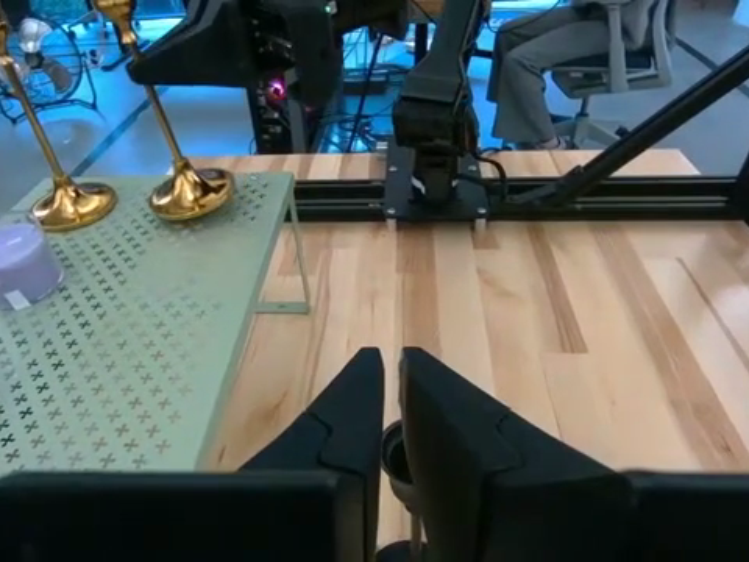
Input: How far apart are the jaw tips and the purple candle holder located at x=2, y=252? Give it in centimetres.
Output: 30 centimeters
